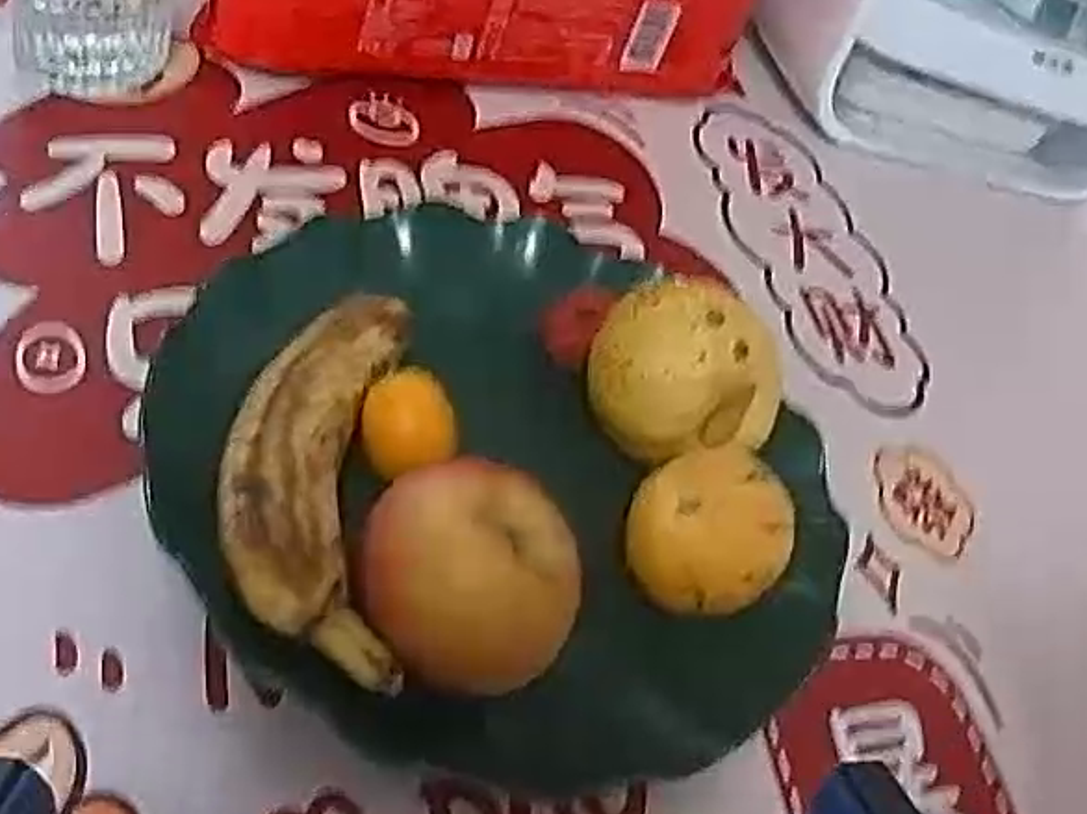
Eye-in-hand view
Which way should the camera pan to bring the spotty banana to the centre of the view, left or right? left
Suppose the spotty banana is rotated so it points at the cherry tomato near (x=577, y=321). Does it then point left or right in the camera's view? right
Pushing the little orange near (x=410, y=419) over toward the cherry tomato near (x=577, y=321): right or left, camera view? right
